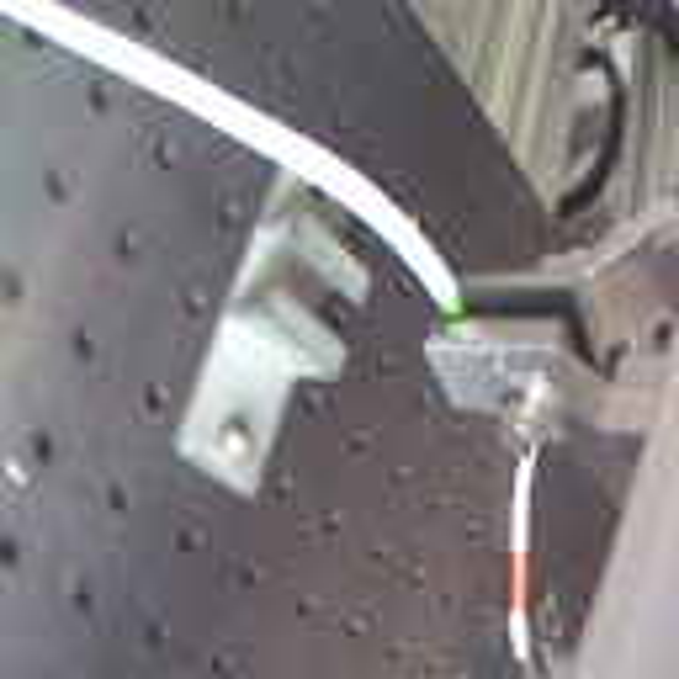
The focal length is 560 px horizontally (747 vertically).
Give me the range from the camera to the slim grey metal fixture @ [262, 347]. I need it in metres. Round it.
It's 0.18 metres away.
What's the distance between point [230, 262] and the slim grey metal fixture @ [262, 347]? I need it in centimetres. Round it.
Estimated: 2 centimetres.
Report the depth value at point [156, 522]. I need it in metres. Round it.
I'd say 0.16 metres.
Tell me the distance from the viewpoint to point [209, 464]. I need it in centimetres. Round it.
Roughly 17 centimetres.
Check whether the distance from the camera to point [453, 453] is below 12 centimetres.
no
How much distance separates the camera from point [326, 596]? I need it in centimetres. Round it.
The depth is 20 centimetres.
